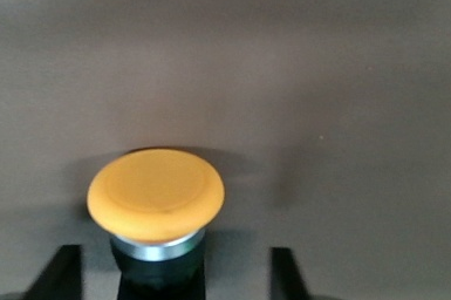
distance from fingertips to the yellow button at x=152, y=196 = 5.3cm
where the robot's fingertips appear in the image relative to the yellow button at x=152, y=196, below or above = below
